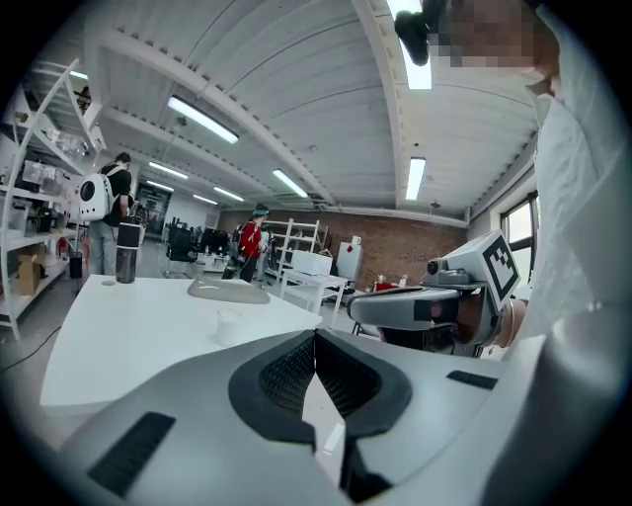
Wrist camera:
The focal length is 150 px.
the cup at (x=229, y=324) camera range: 31 cm
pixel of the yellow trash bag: Can't see any yellow trash bag
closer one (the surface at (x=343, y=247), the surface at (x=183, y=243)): The surface at (x=183, y=243)
